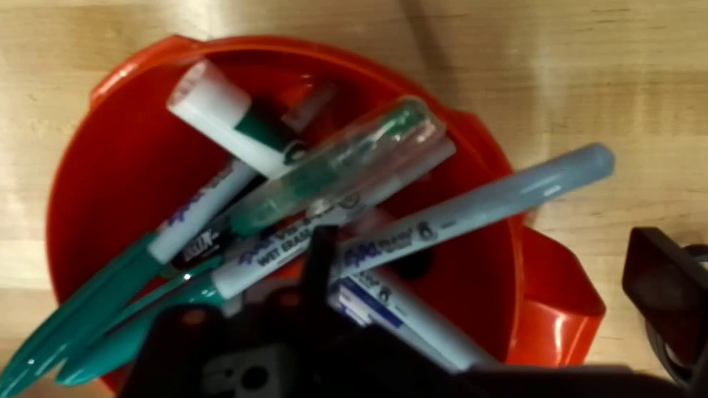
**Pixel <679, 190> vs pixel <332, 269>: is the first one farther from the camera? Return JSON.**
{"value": true}

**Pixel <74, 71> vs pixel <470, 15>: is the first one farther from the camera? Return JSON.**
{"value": true}

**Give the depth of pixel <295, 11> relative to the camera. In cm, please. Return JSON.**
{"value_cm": 20.2}

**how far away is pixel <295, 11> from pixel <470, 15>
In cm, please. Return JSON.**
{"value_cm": 6.7}

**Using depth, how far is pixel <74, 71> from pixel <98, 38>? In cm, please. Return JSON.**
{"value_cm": 1.9}

